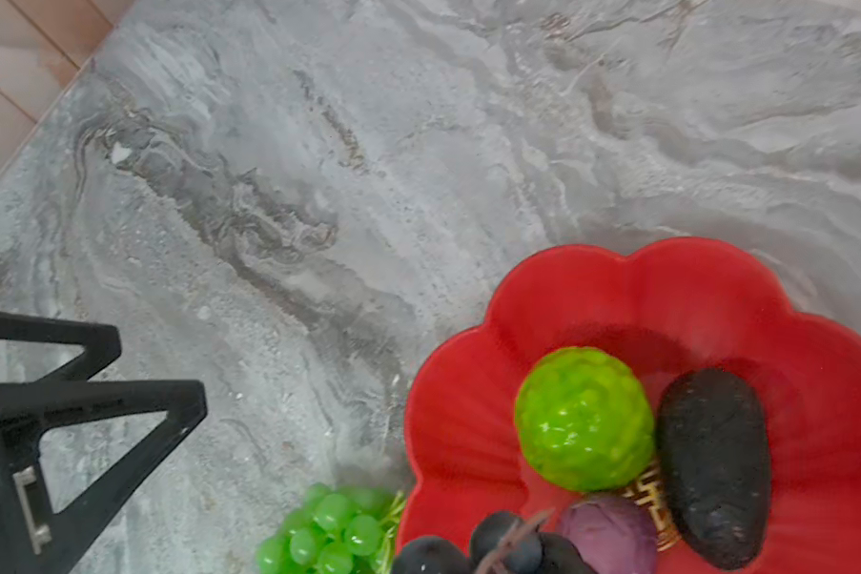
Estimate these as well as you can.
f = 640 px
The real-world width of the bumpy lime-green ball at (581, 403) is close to 7 centimetres.
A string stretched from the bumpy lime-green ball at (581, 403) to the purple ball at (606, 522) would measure 5 centimetres.
